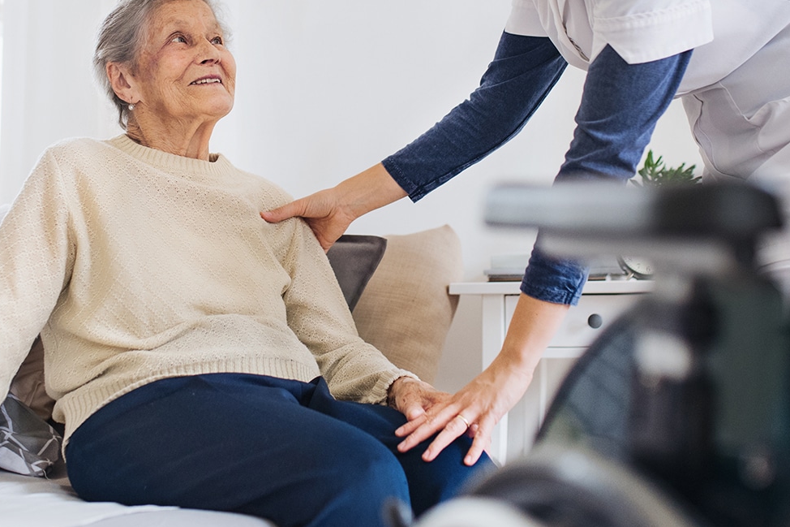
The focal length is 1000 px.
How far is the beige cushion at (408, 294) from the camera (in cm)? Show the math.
Endpoints: (447, 223), (401, 368)
Real span ≈ 27.3 cm
Span in pixels = √((447 - 401)² + (368 - 223)²) = 152 px
Depth = focal length · real span / span in pixels = 1000 · 27.3 / 152 = 179.6 cm
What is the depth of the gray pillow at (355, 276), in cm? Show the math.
Endpoints: (386, 239), (348, 307)
Real span ≈ 13.8 cm
Span in pixels = √((386 - 348)² + (307 - 239)²) = 78 px
Depth = focal length · real span / span in pixels = 1000 · 13.8 / 78 = 176.9 cm
